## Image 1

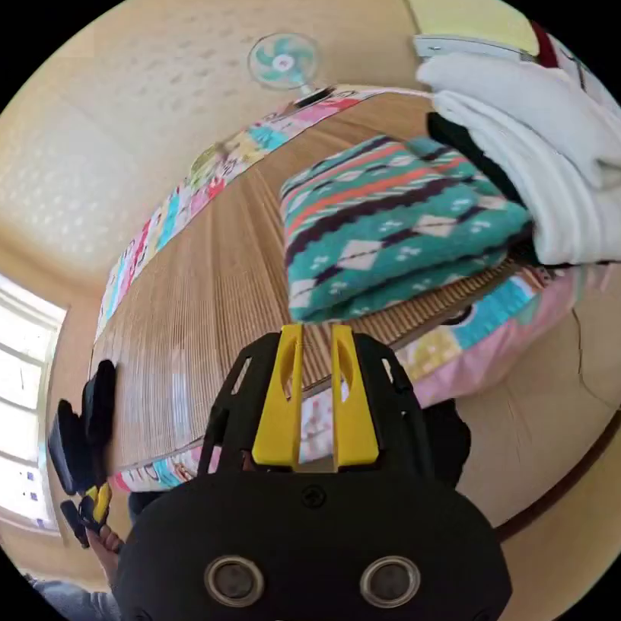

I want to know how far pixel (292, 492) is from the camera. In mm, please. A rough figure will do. approx. 41 millimetres
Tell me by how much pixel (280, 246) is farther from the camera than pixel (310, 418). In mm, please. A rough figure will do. approx. 247 millimetres
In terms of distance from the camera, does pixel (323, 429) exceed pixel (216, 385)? no
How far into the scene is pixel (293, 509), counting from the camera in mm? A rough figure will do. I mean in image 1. approx. 37 millimetres
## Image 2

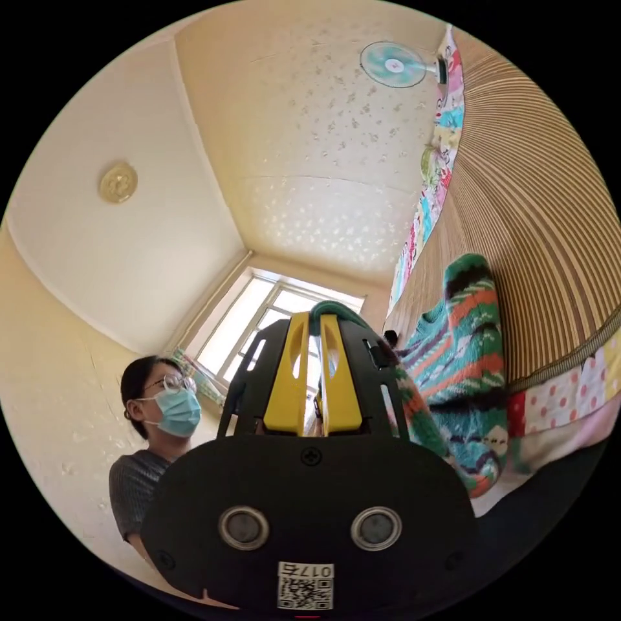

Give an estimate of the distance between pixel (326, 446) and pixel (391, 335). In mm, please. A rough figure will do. approx. 1225 millimetres
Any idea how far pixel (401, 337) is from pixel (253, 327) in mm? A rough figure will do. approx. 2550 millimetres
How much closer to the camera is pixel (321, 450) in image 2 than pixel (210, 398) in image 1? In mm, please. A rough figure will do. 360 millimetres
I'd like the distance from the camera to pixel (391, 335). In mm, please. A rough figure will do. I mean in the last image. approx. 1140 millimetres
